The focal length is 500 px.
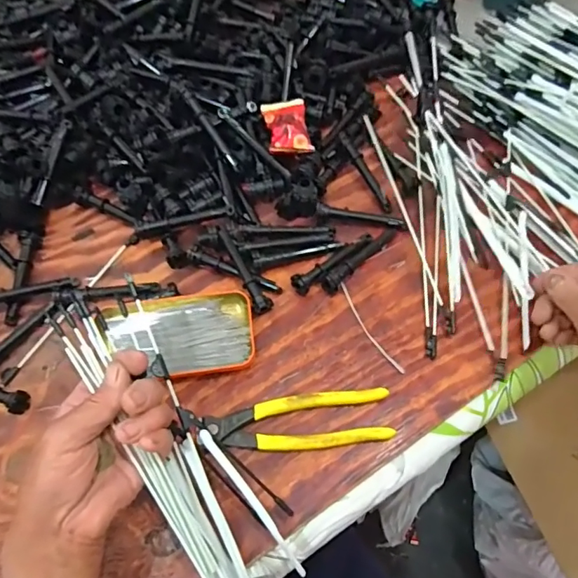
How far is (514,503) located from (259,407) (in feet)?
2.268

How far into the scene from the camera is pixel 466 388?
1.424 feet

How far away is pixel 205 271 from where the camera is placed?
519 millimetres

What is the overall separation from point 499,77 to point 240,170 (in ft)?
0.969

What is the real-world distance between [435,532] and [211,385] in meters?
0.862

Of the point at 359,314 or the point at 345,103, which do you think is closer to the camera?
the point at 359,314

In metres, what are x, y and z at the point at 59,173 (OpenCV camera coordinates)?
(-0.234, -0.110, 0.560)

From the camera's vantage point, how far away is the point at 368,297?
19.24 inches

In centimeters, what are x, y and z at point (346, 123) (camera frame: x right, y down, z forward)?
(6.6, -17.3, 59.7)

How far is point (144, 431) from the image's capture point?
0.318 metres

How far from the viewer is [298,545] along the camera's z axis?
0.388 meters

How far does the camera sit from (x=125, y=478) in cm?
33.3

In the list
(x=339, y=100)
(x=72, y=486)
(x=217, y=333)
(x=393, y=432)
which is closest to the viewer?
(x=72, y=486)

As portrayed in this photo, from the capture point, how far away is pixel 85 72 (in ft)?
2.047

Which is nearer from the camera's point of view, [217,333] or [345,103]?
[217,333]

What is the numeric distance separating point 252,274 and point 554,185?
0.326m

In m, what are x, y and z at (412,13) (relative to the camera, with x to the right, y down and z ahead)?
(0.158, -0.331, 0.696)

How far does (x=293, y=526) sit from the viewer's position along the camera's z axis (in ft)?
1.251

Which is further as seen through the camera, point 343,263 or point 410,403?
point 343,263

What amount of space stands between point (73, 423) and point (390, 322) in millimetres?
288

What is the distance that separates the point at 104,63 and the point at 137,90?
0.231 ft

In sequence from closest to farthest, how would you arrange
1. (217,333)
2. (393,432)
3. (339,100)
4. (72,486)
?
1. (72,486)
2. (393,432)
3. (217,333)
4. (339,100)

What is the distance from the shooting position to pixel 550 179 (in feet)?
1.766
